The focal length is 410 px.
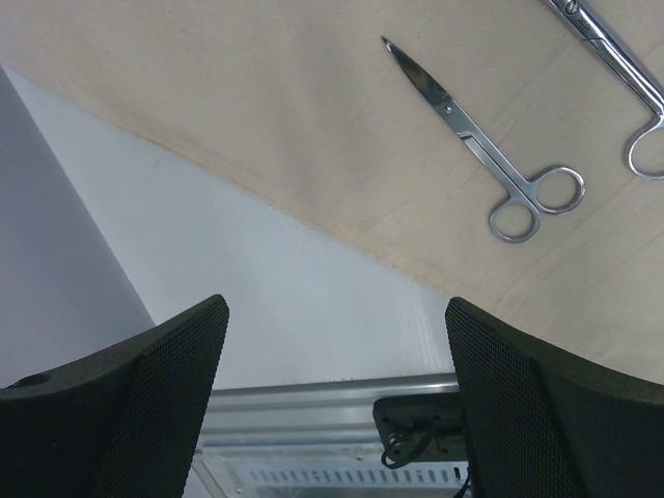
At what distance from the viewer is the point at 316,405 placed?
0.344m

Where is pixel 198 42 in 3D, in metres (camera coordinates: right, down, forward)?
(-0.074, -0.111, 0.212)

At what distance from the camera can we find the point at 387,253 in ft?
0.837

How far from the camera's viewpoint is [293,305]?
0.962 ft

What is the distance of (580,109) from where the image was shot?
0.198 metres

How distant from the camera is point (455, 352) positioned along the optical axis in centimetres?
13.8

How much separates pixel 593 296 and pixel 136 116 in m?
0.297

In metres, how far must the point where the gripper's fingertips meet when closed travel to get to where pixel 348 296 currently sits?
0.132

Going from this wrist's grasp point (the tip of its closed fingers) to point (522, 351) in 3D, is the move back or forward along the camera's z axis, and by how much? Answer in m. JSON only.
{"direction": "back", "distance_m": 0.056}

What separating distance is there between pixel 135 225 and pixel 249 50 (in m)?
0.149

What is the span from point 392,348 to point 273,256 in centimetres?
11.0

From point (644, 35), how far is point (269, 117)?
0.600ft

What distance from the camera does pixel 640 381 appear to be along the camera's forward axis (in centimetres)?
7.7

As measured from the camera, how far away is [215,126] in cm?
23.3

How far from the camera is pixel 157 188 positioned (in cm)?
26.4

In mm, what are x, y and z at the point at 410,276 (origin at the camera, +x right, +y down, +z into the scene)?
(46, 16, 261)

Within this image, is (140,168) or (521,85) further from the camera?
(140,168)

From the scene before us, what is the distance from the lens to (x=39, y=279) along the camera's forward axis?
0.962 ft

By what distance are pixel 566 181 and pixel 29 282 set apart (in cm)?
35.6

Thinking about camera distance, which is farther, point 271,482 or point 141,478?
point 271,482

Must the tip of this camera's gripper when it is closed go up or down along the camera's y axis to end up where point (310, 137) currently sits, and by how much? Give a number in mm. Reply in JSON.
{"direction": "up", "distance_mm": 85}

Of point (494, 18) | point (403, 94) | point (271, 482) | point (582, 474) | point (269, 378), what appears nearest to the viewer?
point (582, 474)

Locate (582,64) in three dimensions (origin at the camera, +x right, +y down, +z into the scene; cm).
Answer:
(11.5, -8.8, 18.8)

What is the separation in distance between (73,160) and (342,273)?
19.4cm

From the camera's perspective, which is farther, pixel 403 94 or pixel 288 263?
pixel 288 263

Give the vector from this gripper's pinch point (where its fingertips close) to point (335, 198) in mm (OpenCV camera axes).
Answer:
(-1, -52, 94)

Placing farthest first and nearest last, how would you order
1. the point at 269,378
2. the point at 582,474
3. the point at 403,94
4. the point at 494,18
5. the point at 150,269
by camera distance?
1. the point at 269,378
2. the point at 150,269
3. the point at 403,94
4. the point at 494,18
5. the point at 582,474
